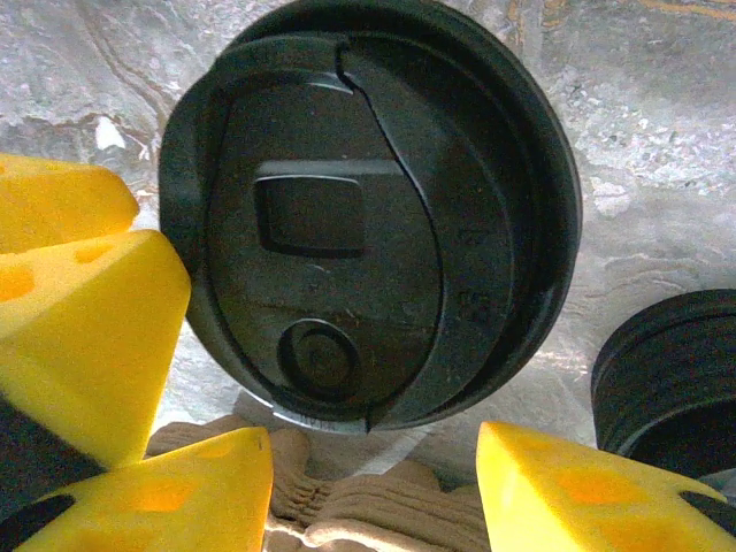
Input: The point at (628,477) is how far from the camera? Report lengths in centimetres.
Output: 7 centimetres
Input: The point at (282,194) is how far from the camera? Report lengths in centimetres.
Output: 8 centimetres
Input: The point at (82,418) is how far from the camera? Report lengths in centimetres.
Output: 7 centimetres
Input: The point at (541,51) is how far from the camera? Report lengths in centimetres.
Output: 16 centimetres
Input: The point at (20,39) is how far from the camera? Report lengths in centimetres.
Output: 25 centimetres
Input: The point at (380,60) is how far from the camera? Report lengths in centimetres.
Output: 7 centimetres
